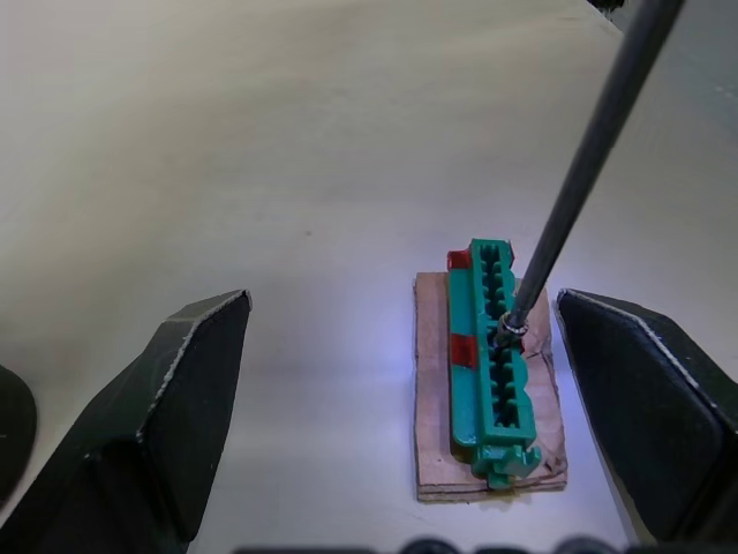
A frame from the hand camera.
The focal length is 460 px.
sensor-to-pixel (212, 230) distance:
127 mm.
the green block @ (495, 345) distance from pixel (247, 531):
55 mm.
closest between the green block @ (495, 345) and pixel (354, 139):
The green block @ (495, 345).
